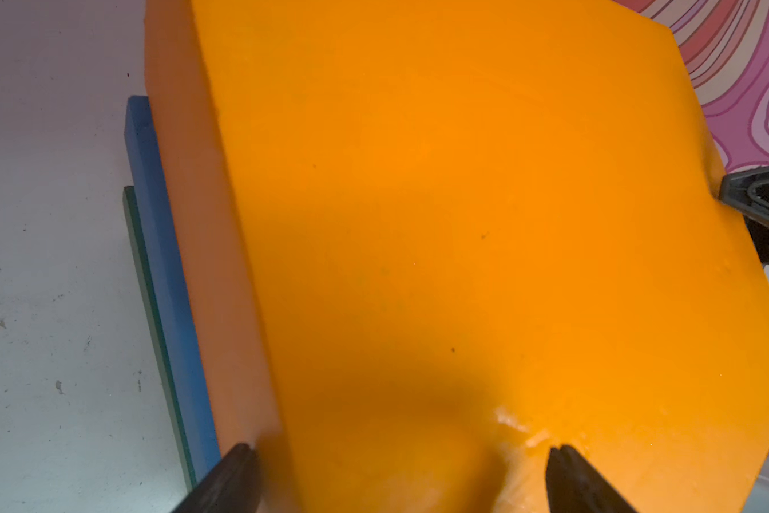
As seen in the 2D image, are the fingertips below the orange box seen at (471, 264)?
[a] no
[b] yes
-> b
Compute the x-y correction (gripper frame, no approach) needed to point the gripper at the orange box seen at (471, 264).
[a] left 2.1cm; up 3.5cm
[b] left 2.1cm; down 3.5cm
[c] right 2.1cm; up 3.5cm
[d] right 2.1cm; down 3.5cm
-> c
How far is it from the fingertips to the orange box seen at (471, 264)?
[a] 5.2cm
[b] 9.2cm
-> a
